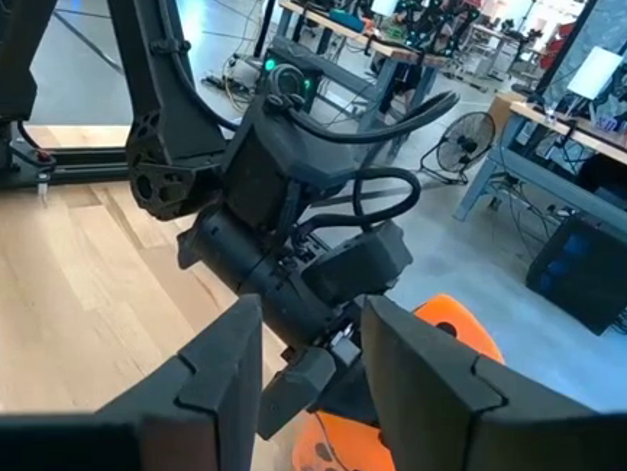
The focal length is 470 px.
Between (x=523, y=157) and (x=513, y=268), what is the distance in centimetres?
72.4

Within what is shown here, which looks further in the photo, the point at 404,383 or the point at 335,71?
the point at 335,71

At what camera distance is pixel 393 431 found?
0.089 m

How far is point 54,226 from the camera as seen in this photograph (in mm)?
558

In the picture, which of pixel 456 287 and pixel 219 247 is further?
pixel 456 287

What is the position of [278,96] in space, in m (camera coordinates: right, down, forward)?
(-0.023, -0.091, 0.306)

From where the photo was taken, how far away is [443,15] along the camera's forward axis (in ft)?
10.770

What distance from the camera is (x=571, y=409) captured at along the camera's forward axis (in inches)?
2.50

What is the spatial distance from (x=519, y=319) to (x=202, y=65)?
3183 millimetres

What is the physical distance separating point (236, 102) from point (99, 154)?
10.411 ft

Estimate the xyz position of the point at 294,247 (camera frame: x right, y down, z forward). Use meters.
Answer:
(-0.014, 0.008, 0.321)

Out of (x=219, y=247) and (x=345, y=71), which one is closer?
(x=219, y=247)

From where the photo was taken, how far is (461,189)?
3.893 metres

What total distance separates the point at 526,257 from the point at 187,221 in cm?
295.6

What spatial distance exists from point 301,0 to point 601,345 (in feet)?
9.781

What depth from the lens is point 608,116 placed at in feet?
9.721

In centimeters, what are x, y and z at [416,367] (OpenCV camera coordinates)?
(1.7, 2.2, 8.0)

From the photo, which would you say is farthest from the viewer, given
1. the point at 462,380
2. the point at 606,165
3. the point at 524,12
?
the point at 524,12

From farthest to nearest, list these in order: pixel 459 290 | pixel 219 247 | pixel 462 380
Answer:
1. pixel 459 290
2. pixel 219 247
3. pixel 462 380

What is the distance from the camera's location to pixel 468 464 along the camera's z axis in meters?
0.065

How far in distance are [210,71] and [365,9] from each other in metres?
1.410

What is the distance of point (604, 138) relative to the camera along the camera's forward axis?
9.003ft

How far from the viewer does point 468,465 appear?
6.5 cm
